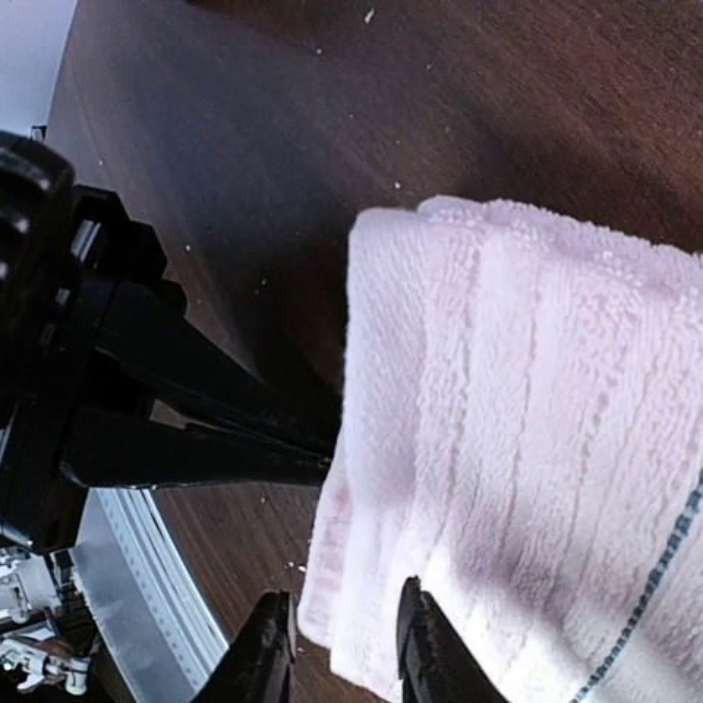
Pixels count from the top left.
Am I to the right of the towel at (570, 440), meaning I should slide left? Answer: no
